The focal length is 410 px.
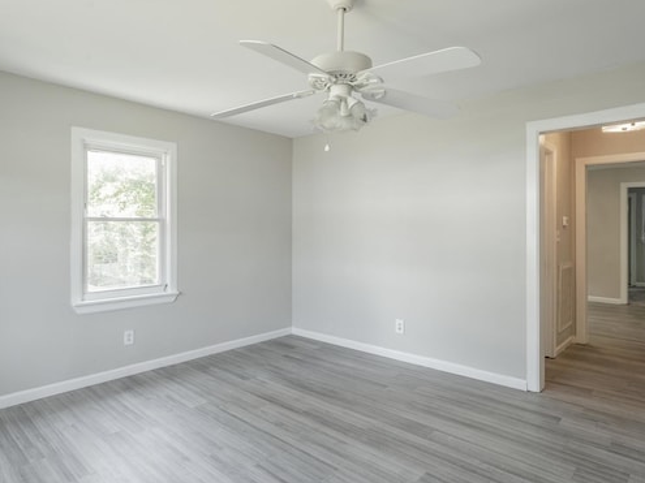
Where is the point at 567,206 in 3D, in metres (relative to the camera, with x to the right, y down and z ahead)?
(2.88, -0.42, 5.06)

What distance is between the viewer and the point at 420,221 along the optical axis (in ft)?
13.8

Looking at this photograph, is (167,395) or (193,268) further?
(193,268)

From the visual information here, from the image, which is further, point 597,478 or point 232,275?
point 232,275

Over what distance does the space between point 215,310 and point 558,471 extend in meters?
3.30

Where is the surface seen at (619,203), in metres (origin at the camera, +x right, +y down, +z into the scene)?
(5.33, -0.68, 7.80)

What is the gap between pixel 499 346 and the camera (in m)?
3.72

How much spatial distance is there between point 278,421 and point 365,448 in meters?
0.67

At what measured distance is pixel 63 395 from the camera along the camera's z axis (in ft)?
10.5

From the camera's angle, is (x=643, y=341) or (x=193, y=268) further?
(x=643, y=341)

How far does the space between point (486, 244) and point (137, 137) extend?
337cm

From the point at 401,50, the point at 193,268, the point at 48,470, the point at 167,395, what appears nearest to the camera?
the point at 48,470

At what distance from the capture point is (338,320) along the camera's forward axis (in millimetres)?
4898

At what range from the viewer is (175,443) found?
8.31 ft

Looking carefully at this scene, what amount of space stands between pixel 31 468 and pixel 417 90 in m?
3.76

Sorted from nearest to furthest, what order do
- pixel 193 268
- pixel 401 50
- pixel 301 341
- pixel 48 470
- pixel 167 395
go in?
pixel 48 470
pixel 401 50
pixel 167 395
pixel 193 268
pixel 301 341

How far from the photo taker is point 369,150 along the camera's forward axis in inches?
180

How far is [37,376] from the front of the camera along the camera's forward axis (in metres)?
3.10

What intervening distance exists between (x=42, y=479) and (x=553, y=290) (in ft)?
15.4

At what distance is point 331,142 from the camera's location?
4.92m

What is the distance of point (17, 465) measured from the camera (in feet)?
7.30

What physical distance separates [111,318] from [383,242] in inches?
111

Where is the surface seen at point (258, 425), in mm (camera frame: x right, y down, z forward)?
(-453, 1286, 2823)
